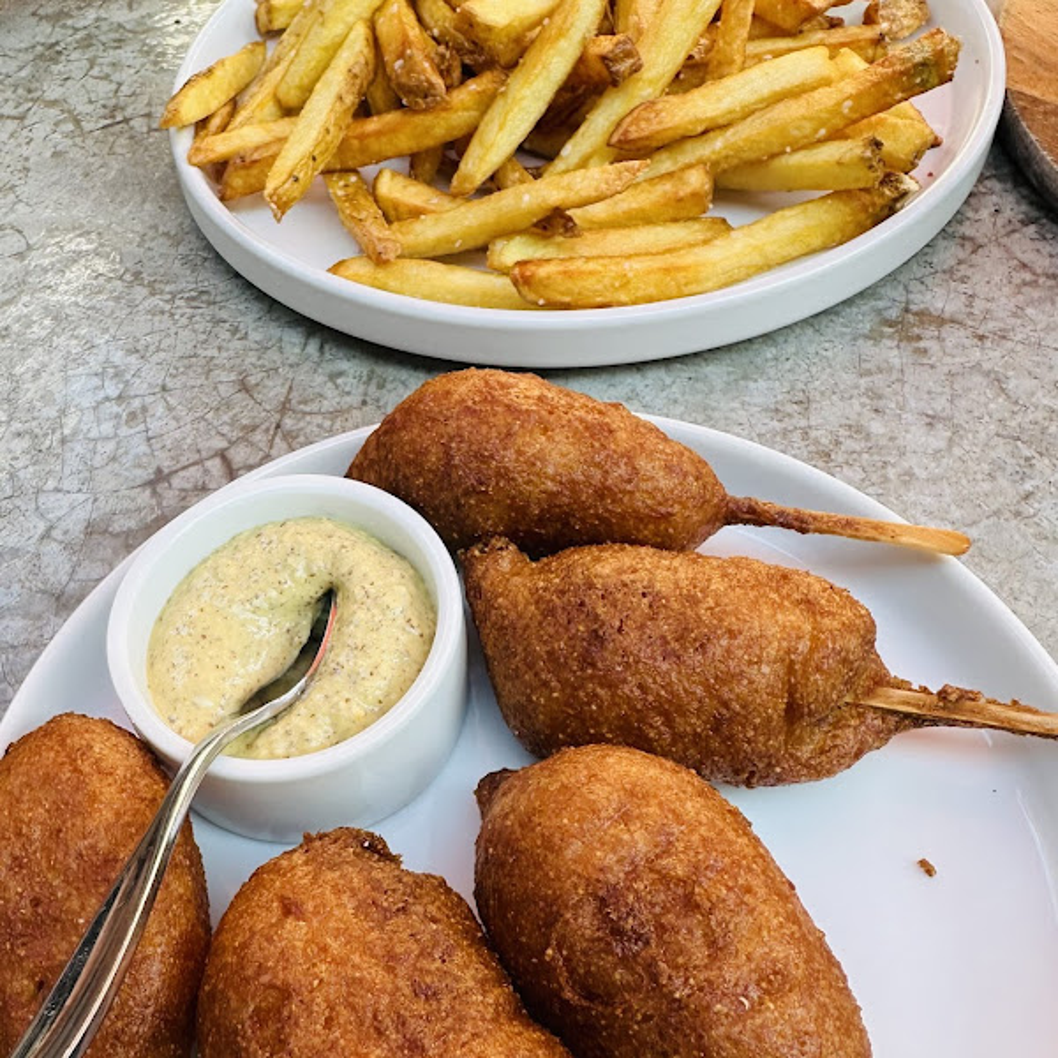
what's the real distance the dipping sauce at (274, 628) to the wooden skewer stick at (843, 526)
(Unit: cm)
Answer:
12.0 cm.
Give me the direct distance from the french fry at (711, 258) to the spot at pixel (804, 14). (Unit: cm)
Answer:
9.0 cm.
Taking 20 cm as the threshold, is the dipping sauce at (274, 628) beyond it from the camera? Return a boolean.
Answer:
True
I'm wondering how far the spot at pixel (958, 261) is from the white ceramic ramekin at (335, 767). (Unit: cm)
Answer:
25.1 cm.
